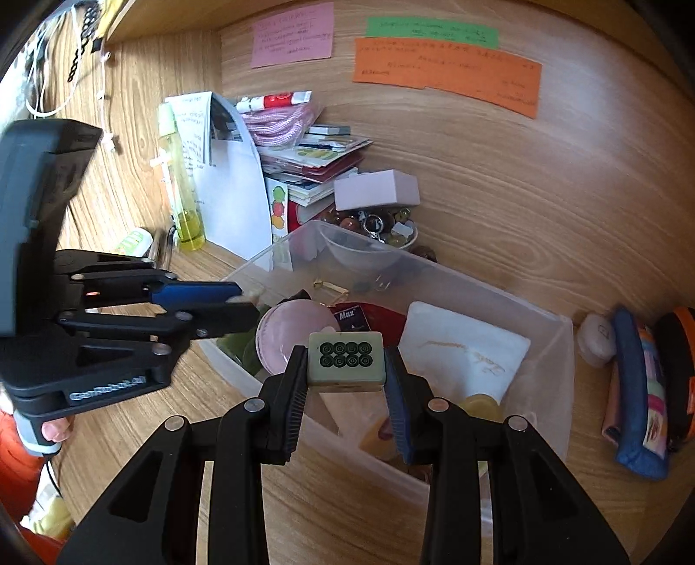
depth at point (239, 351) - 0.19 metres
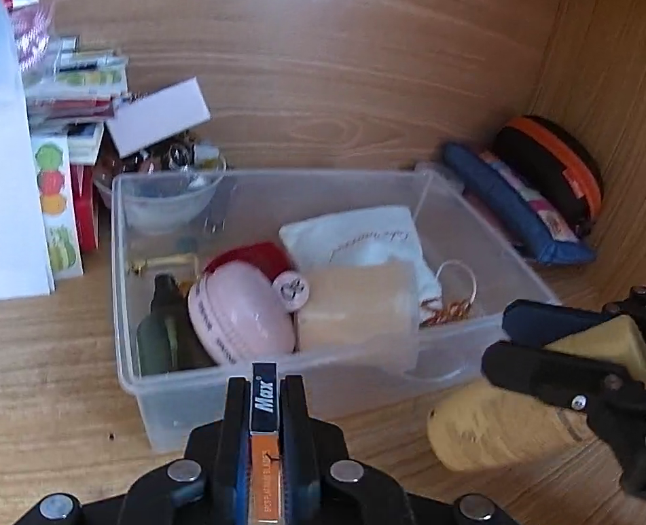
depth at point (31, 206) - 0.21 metres
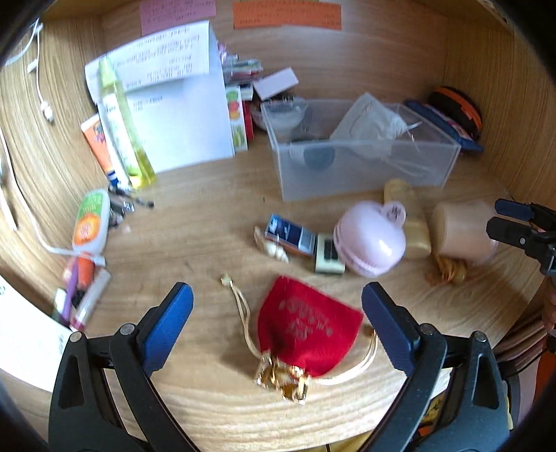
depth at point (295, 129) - 0.34 metres
